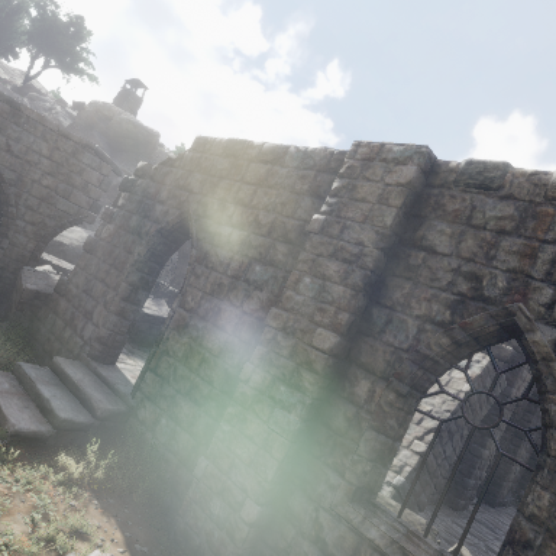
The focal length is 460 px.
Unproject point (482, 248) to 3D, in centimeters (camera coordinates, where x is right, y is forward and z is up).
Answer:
(264, 636, 39)

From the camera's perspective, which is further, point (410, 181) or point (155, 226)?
point (155, 226)

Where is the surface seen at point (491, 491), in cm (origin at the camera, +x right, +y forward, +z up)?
(772, 1794, -783)

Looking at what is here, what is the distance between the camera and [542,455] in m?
5.51

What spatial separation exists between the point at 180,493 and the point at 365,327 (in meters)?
4.25

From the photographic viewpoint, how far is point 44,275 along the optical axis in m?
13.2

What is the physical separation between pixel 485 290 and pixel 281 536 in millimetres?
4344

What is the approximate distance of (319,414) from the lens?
6.87 m

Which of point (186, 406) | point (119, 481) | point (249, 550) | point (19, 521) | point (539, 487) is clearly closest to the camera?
point (539, 487)

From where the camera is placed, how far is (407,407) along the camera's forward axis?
645cm

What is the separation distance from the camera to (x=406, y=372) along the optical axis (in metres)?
6.38

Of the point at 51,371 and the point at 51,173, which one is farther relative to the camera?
the point at 51,173

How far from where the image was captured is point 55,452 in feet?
26.0

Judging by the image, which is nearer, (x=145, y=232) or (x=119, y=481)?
(x=119, y=481)

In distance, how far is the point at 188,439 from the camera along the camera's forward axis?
318 inches

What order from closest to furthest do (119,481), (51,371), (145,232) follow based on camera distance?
1. (119,481)
2. (51,371)
3. (145,232)

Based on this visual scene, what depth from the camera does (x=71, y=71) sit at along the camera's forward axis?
2375 inches

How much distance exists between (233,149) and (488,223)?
5.54 meters

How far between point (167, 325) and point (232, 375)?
2.10m

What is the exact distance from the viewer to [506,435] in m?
17.7

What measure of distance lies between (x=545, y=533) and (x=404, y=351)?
7.84 ft

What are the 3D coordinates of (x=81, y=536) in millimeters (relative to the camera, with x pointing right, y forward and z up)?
(-2729, 6173, -3573)

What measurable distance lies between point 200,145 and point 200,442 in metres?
6.60
